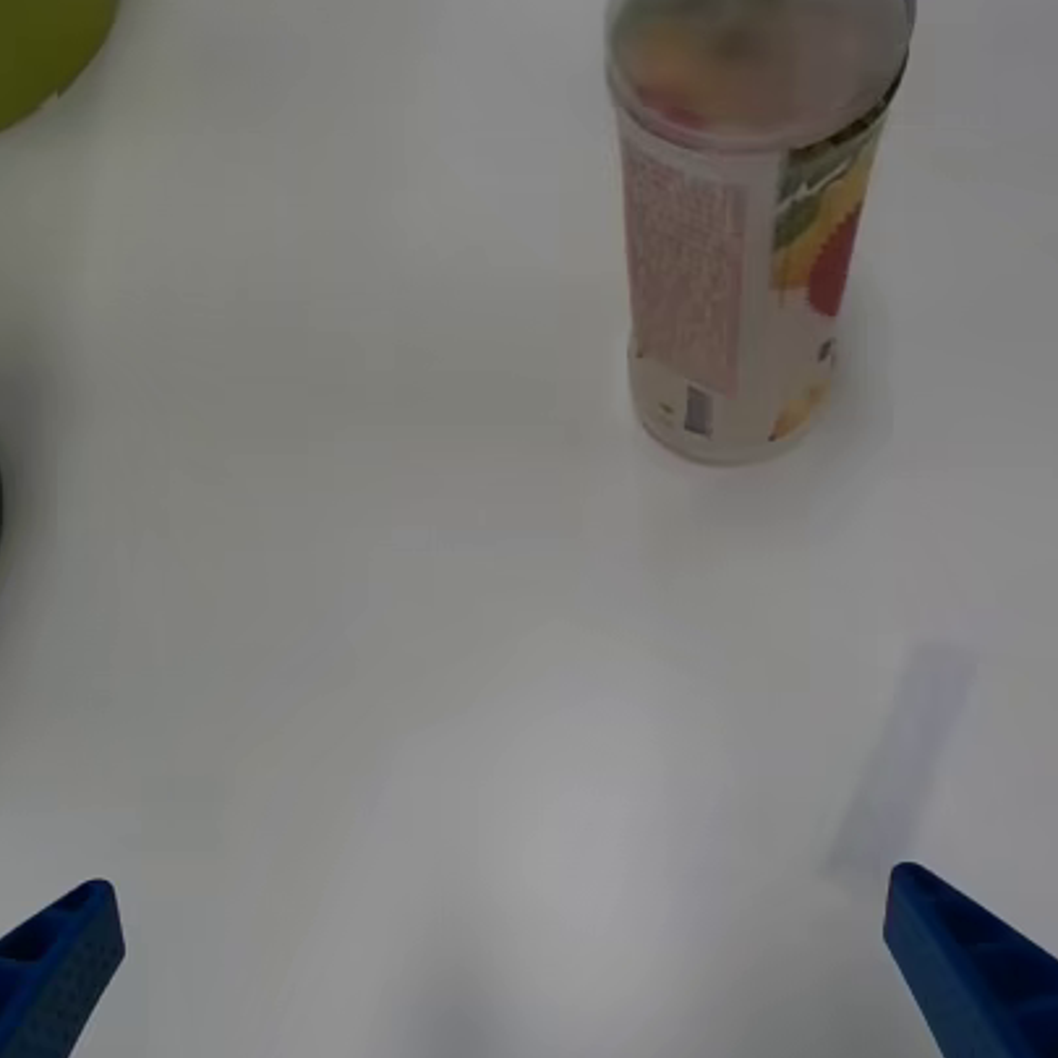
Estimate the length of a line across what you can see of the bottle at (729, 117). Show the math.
Real size ≈ 5.9 cm
Opposite edges: (617, 117), (884, 117)
Size in pixels = 884 − 617 = 267 px
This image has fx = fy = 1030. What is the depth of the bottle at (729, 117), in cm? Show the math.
Distance = focal length × real size / size in pixels = 1030 × 5.9 / 267 = 22.8 cm
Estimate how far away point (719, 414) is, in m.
0.322
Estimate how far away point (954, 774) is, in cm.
30.6
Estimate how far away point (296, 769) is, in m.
0.337
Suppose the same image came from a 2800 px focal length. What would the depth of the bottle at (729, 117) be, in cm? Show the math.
Distance = focal length × real size / size in pixels = 2800 × 5.9 / 267 = 61.9 cm
